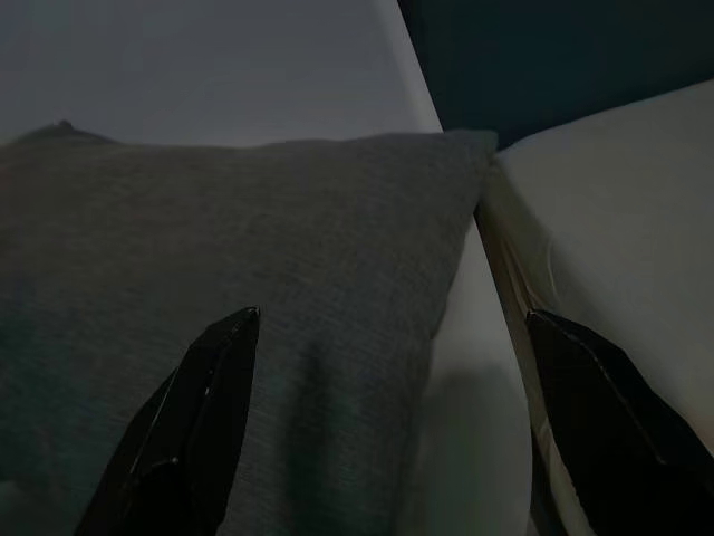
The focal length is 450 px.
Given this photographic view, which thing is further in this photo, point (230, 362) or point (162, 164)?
point (162, 164)

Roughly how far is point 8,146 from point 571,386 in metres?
0.347

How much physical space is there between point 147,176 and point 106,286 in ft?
0.239

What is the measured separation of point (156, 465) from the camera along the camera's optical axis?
0.214ft

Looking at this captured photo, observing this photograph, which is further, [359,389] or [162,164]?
[162,164]

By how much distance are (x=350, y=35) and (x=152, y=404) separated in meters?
0.304

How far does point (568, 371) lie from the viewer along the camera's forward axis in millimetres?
92

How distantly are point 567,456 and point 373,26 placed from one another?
0.991 ft

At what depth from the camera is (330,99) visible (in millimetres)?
337

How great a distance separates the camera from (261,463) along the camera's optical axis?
0.145m

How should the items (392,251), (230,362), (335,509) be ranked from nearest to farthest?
(230,362)
(335,509)
(392,251)

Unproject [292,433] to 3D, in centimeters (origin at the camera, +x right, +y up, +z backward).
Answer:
(-2.1, -5.7, -14.7)

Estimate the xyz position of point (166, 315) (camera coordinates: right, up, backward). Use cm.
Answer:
(-7.4, -2.1, -17.4)

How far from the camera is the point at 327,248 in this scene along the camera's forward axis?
0.182 meters

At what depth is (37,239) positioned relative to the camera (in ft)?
0.694

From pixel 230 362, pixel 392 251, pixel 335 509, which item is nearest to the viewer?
pixel 230 362

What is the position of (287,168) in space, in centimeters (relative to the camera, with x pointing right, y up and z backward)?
(-3.5, 4.6, -22.2)

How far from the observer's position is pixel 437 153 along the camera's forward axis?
0.231 metres

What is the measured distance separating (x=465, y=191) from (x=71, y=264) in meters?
0.183

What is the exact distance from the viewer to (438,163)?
0.226m

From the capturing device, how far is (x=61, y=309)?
0.181m

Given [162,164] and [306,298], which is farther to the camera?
[162,164]
